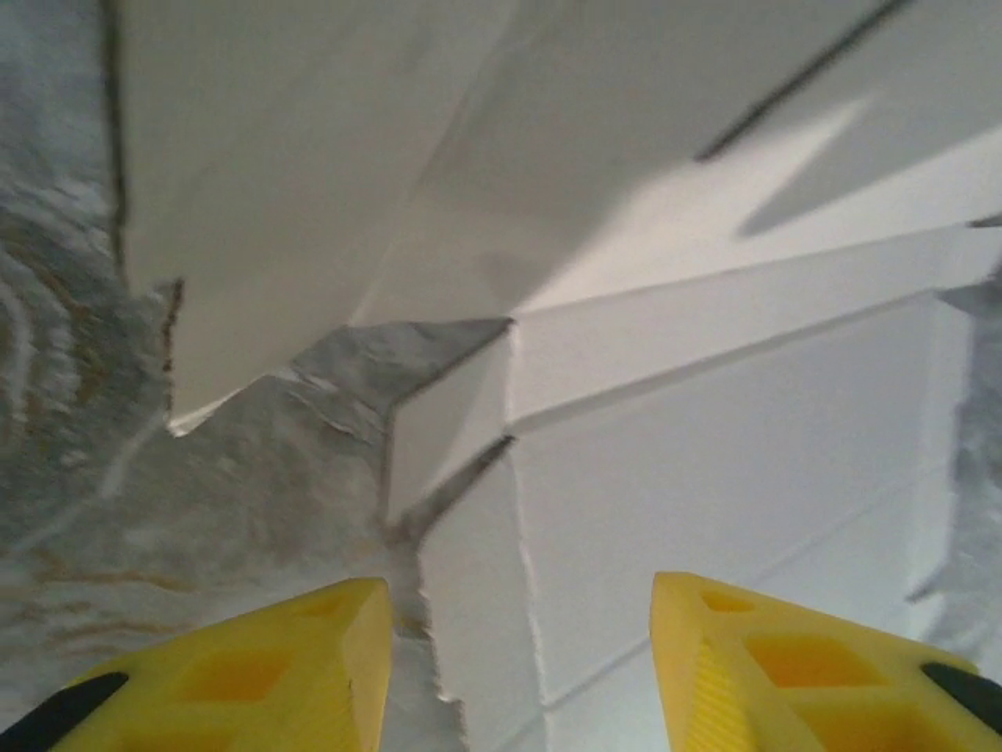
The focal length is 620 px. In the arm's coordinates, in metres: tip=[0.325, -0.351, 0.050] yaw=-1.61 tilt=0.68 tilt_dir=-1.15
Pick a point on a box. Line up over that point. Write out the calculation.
Box: pixel (705, 439)
Spot straight below the gripper: (422, 538)
Error right in the image ≈ 0.083 m
Error up in the image ≈ 0.006 m
Image right, in the arm's axes = (cos(yaw), sin(yaw)) = (cos(-1.61), sin(-1.61)) = (-0.039, -0.999)
Image up, in the arm's axes = (-sin(yaw), cos(yaw)) = (0.999, -0.039)
Move = error right · image right + error up · image up = 0.083 · (-0.039, -0.999) + 0.006 · (0.999, -0.039) = (0.003, -0.083) m
Target = tip + move = (0.325, -0.351) + (0.003, -0.083) = (0.328, -0.434) m
Distance to move = √(0.003² + (-0.083)²) = 0.083 m
Lined up already (within 0.02 m)? 0.083 ≥ 0.02, so no
